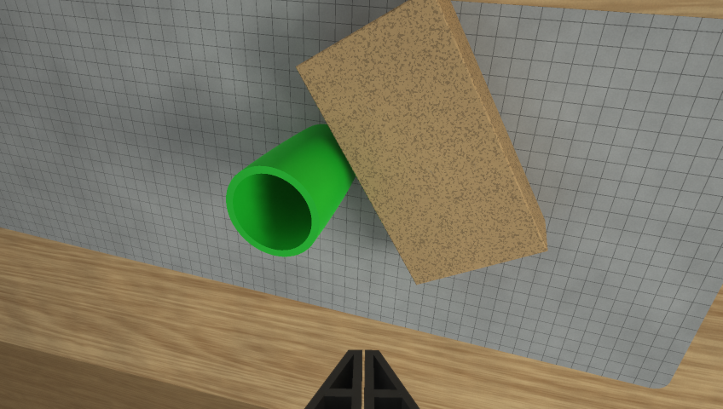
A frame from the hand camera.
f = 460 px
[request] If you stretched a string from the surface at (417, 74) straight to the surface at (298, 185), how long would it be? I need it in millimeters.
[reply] roughly 81 millimeters
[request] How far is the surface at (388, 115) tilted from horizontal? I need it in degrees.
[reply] roughly 0°
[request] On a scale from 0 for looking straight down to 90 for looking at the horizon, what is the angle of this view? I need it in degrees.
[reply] roughly 33°
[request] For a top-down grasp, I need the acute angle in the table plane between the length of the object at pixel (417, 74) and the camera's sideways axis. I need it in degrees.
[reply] roughly 61°
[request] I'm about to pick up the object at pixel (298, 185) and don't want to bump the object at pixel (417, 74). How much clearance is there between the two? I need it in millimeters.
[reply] roughly 5 millimeters
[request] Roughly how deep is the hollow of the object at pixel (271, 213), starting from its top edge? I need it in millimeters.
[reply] roughly 78 millimeters
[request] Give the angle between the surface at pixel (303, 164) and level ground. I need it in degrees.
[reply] roughly 89°
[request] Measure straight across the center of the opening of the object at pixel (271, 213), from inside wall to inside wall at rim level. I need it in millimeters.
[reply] roughly 46 millimeters
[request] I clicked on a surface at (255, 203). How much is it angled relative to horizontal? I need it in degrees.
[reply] roughly 89°
